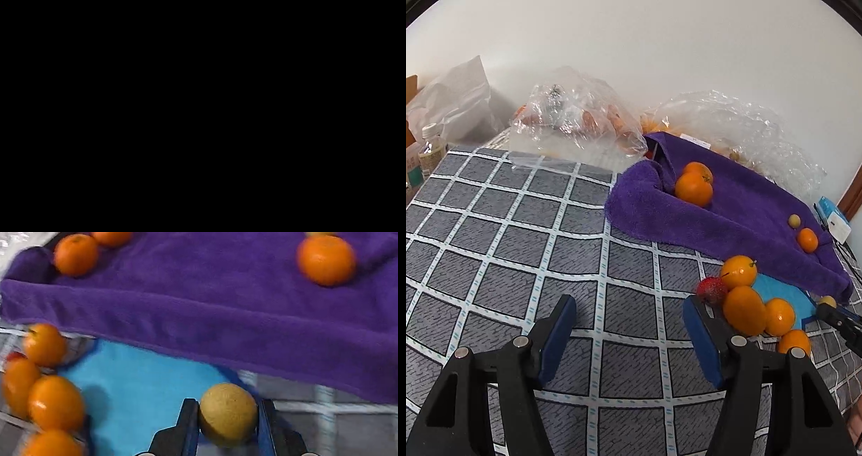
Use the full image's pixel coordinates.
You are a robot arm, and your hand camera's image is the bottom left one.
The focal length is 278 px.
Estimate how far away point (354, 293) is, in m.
0.18
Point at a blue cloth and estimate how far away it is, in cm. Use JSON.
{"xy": [142, 386], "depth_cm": 15.5}
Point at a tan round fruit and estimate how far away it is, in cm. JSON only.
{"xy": [228, 420], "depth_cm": 10.6}
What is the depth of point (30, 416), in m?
0.14
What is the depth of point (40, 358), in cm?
15.2
